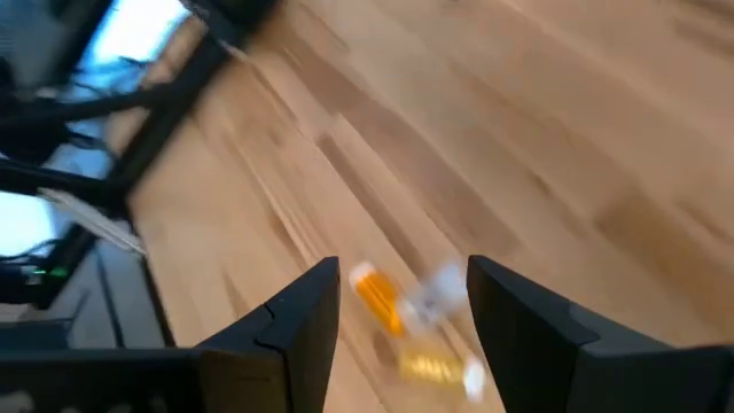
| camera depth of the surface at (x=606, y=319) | 6.7 centimeters. |
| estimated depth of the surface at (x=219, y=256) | 46.1 centimeters. |
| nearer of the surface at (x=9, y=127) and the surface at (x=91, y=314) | The surface at (x=9, y=127). |
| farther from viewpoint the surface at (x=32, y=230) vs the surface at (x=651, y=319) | The surface at (x=32, y=230). |
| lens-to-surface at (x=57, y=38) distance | 69.9 centimeters. |
